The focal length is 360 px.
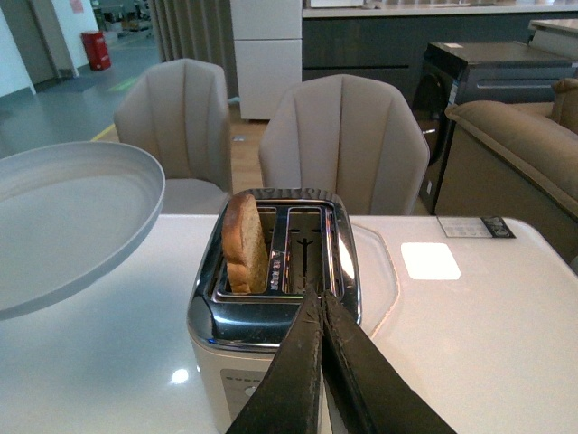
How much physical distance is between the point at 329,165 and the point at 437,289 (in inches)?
26.28

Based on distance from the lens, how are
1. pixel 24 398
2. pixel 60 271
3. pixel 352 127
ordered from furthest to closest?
pixel 352 127, pixel 24 398, pixel 60 271

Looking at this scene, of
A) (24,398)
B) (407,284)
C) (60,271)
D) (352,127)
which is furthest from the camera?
(352,127)

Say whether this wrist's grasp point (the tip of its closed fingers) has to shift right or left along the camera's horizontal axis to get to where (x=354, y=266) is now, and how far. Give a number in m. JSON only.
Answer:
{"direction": "right", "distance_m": 0.055}

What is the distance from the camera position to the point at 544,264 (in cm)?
64.1

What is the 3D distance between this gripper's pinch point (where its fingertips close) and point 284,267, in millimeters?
245

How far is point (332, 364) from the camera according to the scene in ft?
0.261

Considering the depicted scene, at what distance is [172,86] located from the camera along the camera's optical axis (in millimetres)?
1366

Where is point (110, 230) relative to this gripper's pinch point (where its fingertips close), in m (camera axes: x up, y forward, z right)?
(0.015, 0.206, -0.161)

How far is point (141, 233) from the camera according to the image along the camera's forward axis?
27.7 cm

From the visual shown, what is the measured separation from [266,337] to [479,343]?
1.222 feet

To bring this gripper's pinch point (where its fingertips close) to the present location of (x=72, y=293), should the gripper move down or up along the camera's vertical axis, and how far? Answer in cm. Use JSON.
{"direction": "down", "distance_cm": 2.6}

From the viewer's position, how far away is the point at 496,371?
0.467 m

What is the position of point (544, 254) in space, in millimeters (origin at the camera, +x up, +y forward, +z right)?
(-62, 662, 474)

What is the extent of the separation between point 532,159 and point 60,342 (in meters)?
1.412

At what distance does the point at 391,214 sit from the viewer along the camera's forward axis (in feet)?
3.768

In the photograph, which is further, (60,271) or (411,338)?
(411,338)

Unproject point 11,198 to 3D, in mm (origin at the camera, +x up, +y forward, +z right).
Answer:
(22, 339, -264)

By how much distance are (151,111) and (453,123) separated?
1.446 metres

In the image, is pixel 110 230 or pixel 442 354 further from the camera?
pixel 442 354

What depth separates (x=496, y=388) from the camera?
1.472ft

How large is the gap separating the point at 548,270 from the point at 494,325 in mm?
192

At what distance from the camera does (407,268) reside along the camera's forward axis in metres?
0.631

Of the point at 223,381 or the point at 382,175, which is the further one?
the point at 382,175

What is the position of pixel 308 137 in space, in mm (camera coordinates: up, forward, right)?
(260, 1124, 60)

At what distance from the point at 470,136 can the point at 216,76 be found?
115.1cm

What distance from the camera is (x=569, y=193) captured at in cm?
105.4
